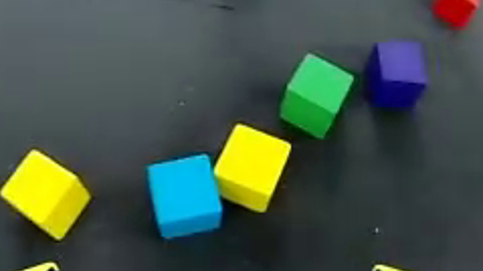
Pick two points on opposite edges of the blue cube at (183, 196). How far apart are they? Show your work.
Actual size ≈ 3.1 cm
Edges: (152, 204), (217, 189)
Size in pixels = √((217 − 152)² + (204 − 189)²) = 67 px
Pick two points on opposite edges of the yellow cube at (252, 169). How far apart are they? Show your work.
Actual size ≈ 3.0 cm
Edges: (219, 156), (277, 179)
Size in pixels = √((277 − 219)² + (179 − 156)²) = 62 px
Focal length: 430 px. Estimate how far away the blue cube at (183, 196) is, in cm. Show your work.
Depth = focal length × actual size ÷ size in pixels = 430 × 3.1 ÷ 67 = 19.9 cm
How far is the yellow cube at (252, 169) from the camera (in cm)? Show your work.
Depth = focal length × actual size ÷ size in pixels = 430 × 3.0 ÷ 62 = 20.8 cm
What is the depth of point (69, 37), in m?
0.284
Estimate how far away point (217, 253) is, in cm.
21.1
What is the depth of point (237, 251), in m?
0.212
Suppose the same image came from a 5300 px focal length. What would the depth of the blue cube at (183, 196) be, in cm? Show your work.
Depth = focal length × actual size ÷ size in pixels = 5300 × 3.1 ÷ 67 = 245.2 cm
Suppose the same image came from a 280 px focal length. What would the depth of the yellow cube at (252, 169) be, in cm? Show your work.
Depth = focal length × actual size ÷ size in pixels = 280 × 3.0 ÷ 62 = 13.5 cm
